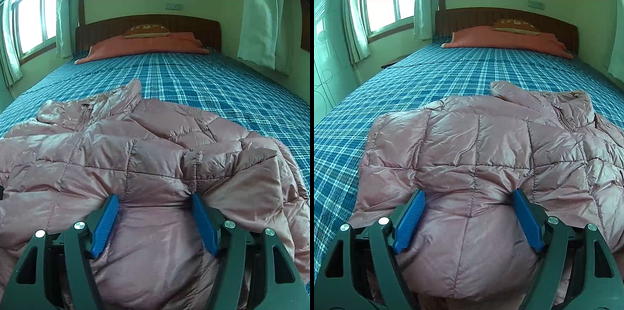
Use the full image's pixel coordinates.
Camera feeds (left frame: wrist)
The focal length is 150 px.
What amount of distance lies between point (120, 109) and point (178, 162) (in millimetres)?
120

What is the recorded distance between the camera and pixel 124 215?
10.5cm

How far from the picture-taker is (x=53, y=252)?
51mm

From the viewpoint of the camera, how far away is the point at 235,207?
96 millimetres

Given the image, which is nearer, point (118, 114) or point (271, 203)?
point (271, 203)

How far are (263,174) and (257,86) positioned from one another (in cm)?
49.6

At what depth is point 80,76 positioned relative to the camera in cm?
50.5

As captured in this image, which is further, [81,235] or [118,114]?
[118,114]

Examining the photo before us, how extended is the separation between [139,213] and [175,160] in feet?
0.169

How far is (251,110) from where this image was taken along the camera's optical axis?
0.810 feet

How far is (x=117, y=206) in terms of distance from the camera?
0.106 m

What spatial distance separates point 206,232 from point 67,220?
0.102 m

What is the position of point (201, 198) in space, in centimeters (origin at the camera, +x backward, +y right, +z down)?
(-10.0, 3.4, 3.2)

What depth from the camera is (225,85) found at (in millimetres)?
342

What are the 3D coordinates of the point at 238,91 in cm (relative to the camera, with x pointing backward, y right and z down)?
(-31.6, 21.8, -16.9)

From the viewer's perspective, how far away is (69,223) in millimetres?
93

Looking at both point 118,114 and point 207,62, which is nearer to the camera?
point 118,114
